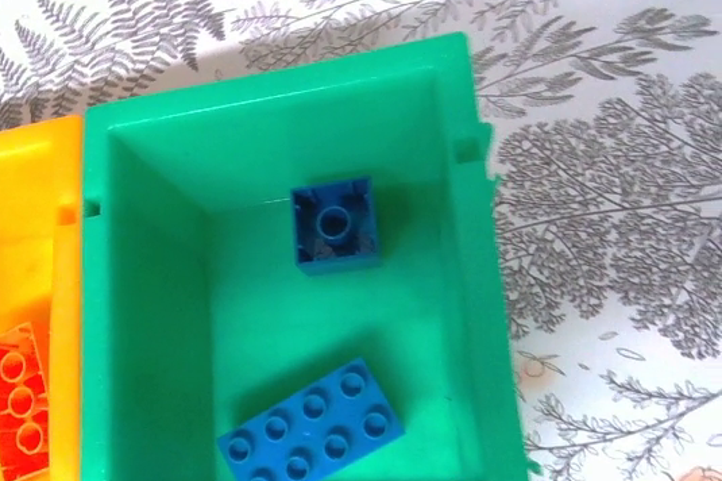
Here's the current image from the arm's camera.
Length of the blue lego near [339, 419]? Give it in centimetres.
around 6.2 cm

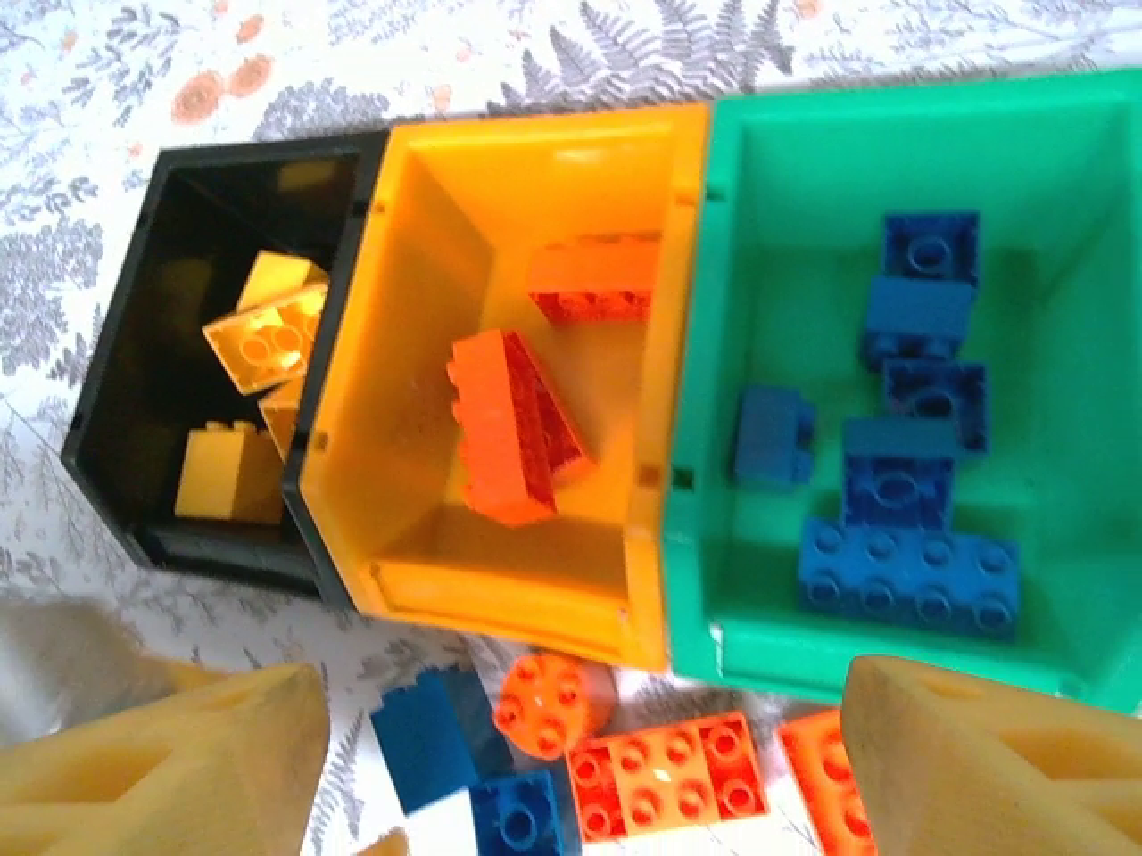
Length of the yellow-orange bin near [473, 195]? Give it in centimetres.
around 18.0 cm

